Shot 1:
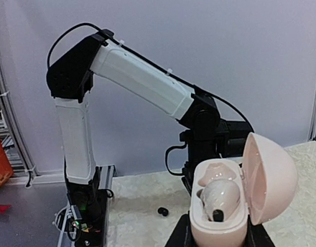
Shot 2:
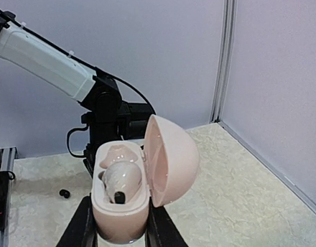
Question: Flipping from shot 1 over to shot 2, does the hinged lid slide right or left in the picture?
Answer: Left.

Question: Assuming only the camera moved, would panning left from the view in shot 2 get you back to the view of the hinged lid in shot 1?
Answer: Yes.

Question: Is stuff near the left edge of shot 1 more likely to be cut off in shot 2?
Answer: Yes.

